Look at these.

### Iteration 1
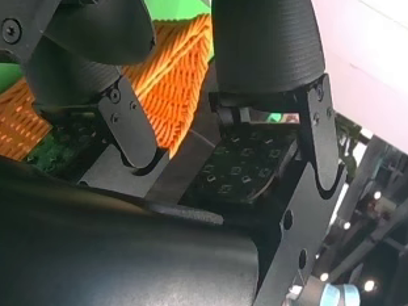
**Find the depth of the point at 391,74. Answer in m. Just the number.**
2.54

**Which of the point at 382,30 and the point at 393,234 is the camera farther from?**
point at 393,234

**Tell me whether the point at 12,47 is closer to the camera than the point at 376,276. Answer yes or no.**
yes

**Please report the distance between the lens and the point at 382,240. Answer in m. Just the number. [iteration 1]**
5.28

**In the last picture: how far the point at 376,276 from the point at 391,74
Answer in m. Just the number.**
3.32


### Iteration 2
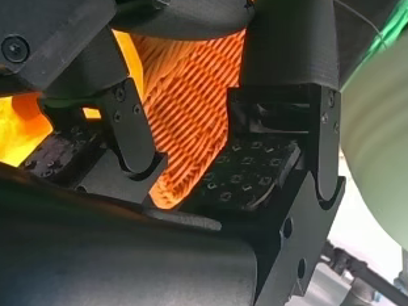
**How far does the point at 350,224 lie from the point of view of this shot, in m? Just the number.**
1.96

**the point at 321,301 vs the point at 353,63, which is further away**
point at 321,301

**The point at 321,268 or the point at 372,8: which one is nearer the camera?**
point at 372,8

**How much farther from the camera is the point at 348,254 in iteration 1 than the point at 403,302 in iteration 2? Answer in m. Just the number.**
4.25

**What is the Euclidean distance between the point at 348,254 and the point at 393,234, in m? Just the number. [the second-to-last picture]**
0.58

